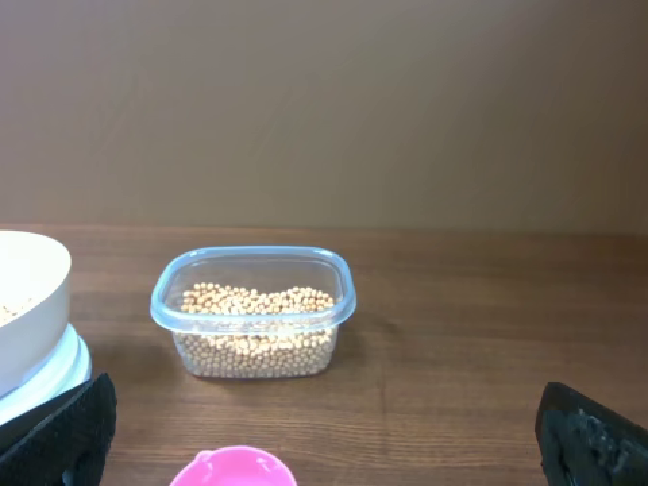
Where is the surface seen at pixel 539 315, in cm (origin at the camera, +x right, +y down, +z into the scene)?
(22.4, 7.5, 45.1)

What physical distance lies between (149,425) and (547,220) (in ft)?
1.904

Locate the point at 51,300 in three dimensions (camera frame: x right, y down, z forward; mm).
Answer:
(-177, 37, 284)

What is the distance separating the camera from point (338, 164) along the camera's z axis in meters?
0.594

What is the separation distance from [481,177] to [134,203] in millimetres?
485

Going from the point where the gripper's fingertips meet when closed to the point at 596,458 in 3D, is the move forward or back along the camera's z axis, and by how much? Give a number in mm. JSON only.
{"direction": "back", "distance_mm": 20}

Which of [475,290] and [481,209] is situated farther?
[481,209]

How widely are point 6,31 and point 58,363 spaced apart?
43.5cm

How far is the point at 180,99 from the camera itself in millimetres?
553

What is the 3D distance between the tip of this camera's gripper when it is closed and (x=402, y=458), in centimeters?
23.4

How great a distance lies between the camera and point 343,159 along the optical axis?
592mm

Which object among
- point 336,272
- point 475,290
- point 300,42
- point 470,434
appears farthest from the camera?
point 300,42

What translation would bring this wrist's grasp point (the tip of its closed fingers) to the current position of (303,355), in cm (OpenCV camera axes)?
(-1.7, 5.3, 24.8)

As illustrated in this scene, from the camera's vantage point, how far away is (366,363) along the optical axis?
0.378 m

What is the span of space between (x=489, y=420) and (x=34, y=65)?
0.626 meters

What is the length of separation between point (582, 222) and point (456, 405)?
43.9 centimetres

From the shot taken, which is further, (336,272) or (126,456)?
(336,272)

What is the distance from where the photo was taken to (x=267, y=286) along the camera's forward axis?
0.419 meters

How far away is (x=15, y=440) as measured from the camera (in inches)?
2.59

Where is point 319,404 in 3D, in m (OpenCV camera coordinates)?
(-0.003, 0.124, 0.336)

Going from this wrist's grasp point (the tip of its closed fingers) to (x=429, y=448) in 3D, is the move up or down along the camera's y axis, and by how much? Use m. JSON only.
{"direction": "down", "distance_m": 0.108}

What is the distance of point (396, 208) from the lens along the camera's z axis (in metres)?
0.624

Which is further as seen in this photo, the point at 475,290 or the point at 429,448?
the point at 475,290

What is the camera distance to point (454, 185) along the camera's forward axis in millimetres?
610

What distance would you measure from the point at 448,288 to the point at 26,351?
395 mm

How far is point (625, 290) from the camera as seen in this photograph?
0.497 metres

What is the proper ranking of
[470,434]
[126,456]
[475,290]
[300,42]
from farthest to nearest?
[300,42], [475,290], [470,434], [126,456]
